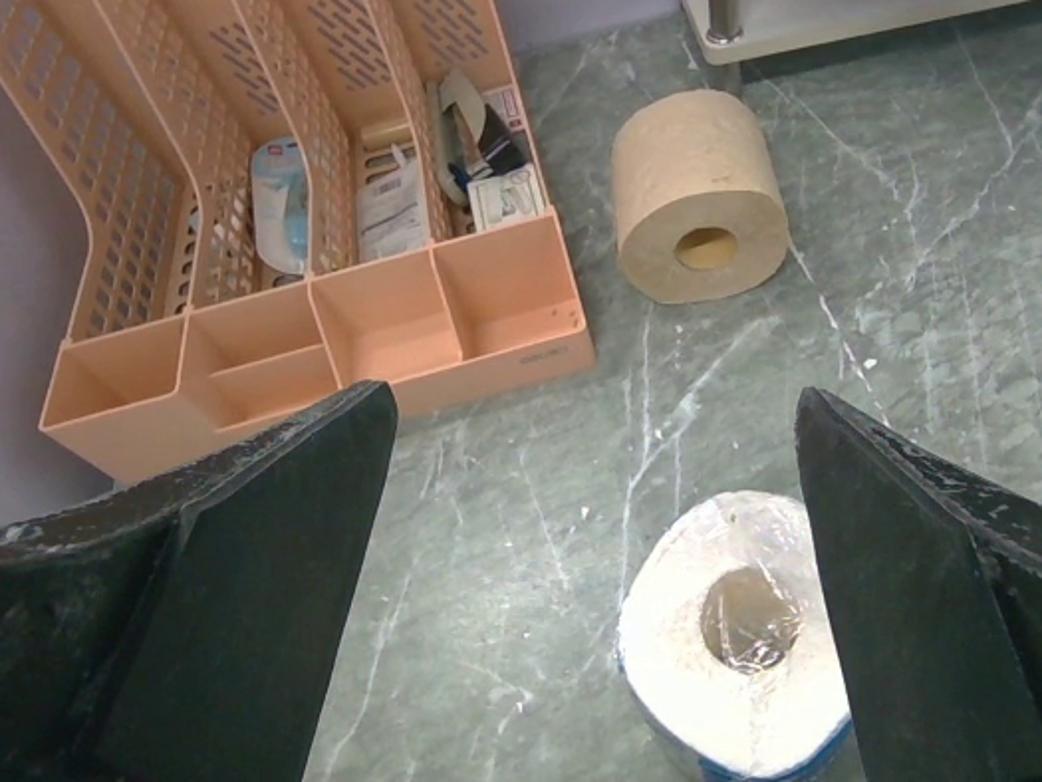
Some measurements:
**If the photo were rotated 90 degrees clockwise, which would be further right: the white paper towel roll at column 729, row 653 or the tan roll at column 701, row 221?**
The tan roll.

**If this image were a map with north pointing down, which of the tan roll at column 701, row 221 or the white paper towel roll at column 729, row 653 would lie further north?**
The white paper towel roll.

